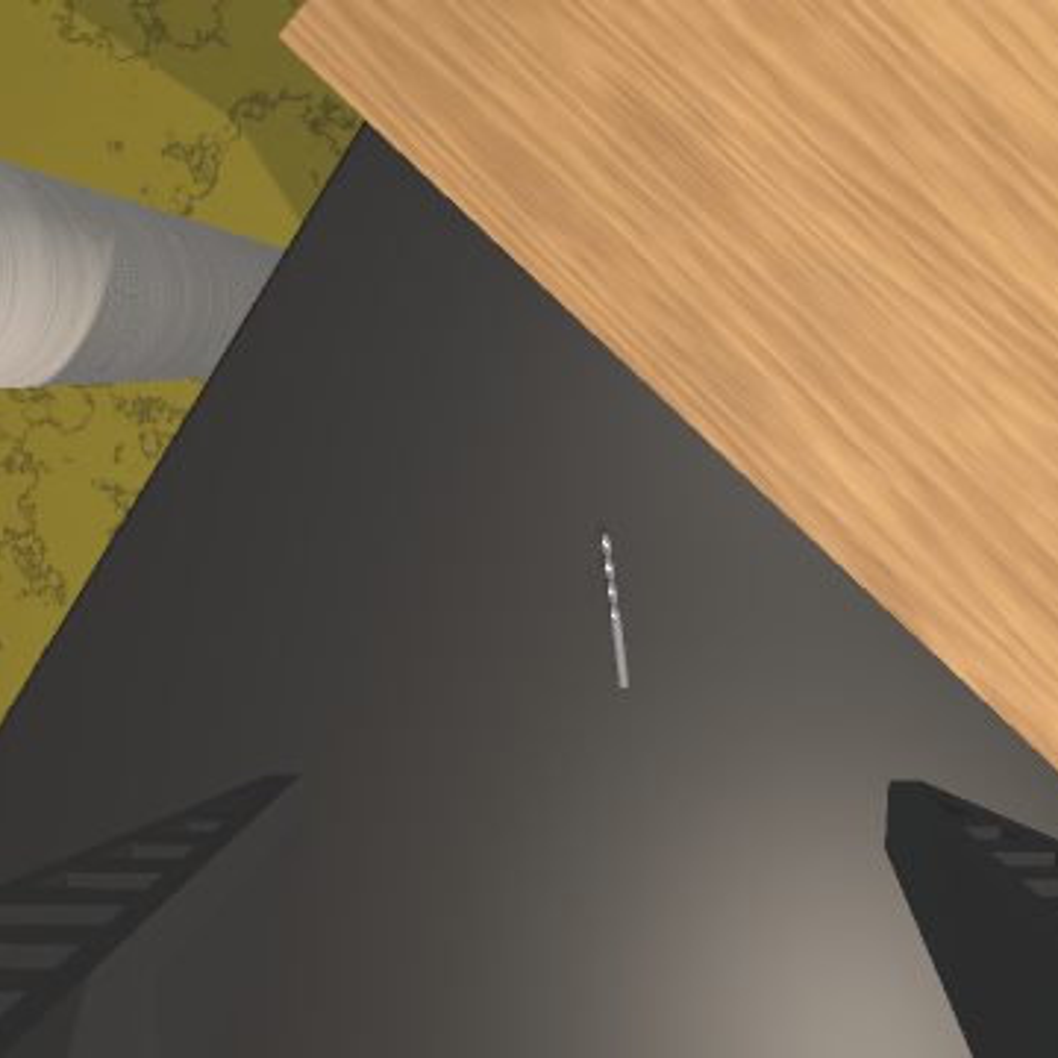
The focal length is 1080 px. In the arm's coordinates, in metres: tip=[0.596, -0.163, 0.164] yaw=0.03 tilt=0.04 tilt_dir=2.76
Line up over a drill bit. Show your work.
Drill bit: pixel (615, 615)
Going straight down, the gripper lands at: (619, 555)
Gap right in the picture ≈ -0.001 m
Gap up in the picture ≈ -0.019 m
Picture right, in the arm's axes = (cos(yaw), sin(yaw)) = (cos(0.03), sin(0.03)) = (1.000, 0.030)
Picture up, in the arm's axes = (-sin(yaw), cos(yaw)) = (-0.030, 1.000)
Move = gap right × picture right + gap up × picture up = -0.001 × (1.000, 0.030) + (-0.019) × (-0.030, 1.000) = (0.000, -0.019) m
Goal = tip + move = (0.596, -0.163) + (0.000, -0.019) = (0.596, -0.182) m
Length of the move = √(0.000² + (-0.019)²) = 0.019 m
Lined up before the move (within 0.02 m)? 0.019 < 0.02, so yes
